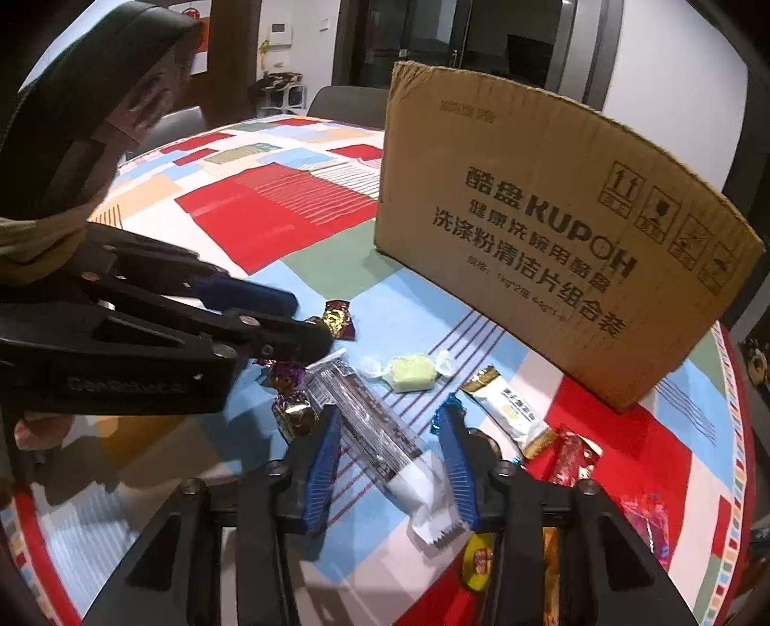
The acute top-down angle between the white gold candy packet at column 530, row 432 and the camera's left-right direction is 57°.
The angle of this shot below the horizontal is 45°.
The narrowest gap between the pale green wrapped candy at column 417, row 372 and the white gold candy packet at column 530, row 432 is 0.017 m.
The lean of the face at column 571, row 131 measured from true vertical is 1°.
